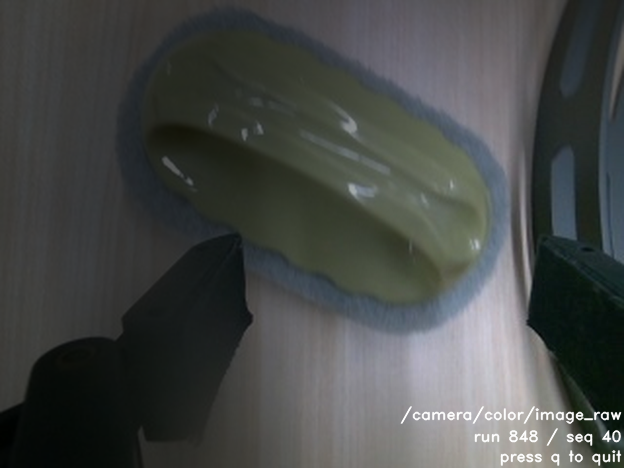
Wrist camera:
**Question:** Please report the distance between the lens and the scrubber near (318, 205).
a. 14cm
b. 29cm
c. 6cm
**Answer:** a. 14cm

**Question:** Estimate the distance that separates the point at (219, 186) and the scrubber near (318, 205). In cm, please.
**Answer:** 3cm

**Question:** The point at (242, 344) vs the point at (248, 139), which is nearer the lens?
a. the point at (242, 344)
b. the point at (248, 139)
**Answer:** b. the point at (248, 139)

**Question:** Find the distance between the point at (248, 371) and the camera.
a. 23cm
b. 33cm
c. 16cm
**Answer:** c. 16cm

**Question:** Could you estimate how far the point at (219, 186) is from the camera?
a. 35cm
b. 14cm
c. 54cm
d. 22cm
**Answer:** b. 14cm

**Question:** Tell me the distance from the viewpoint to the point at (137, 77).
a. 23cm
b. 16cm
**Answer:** b. 16cm

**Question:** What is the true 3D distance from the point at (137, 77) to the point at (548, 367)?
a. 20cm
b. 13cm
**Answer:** a. 20cm

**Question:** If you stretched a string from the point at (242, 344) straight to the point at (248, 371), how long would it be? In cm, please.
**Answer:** 1cm

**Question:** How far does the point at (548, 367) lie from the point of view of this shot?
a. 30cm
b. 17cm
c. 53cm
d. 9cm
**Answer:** b. 17cm

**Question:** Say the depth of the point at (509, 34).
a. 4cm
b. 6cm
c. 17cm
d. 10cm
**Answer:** c. 17cm

